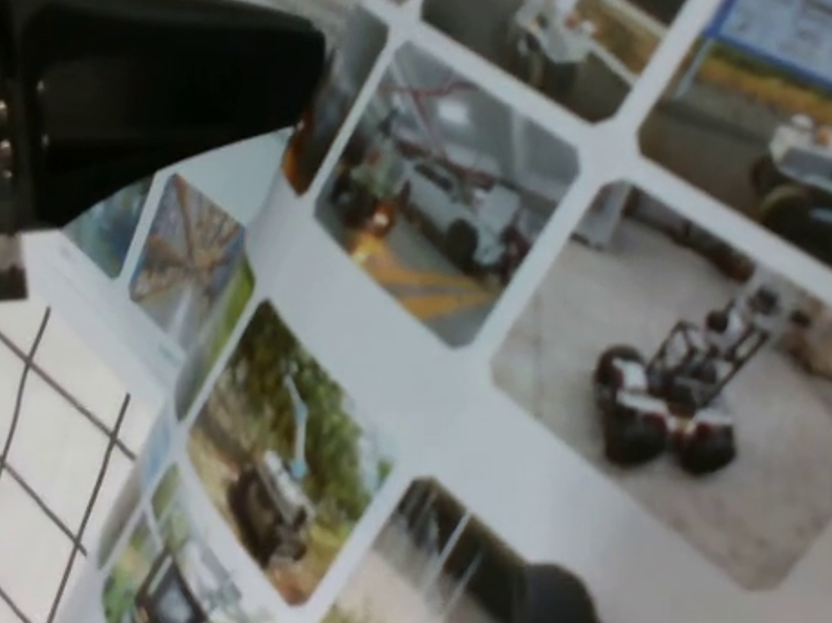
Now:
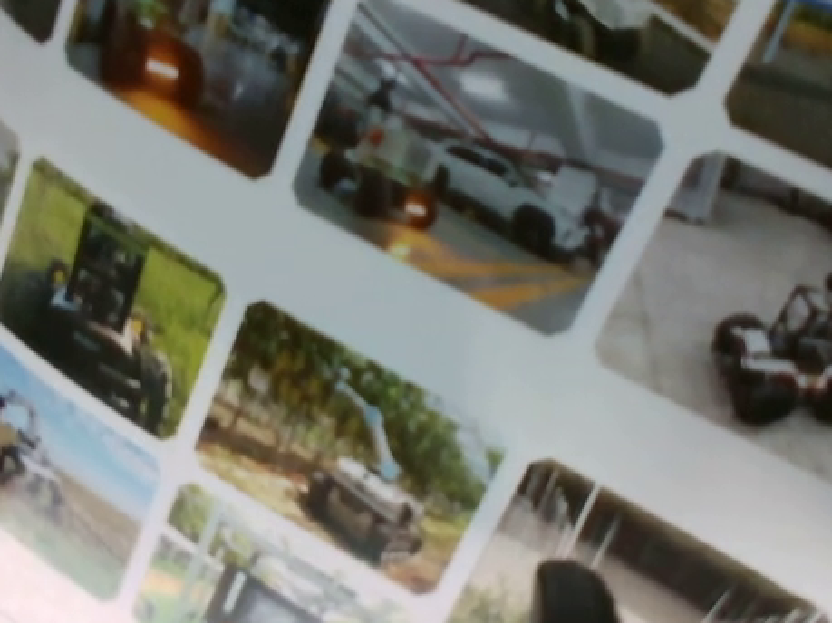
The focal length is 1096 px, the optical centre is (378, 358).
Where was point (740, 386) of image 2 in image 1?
moved
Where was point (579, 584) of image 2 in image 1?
on the gripper
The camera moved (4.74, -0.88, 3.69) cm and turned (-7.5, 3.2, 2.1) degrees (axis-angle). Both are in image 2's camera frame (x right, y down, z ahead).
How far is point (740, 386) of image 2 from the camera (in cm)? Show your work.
In image 1: it moved, so can't triangulate
Depth ≈ 12.3 cm
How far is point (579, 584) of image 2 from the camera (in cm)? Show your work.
In image 1: it moves with the camera, so can't triangulate
Depth ≈ 11.0 cm
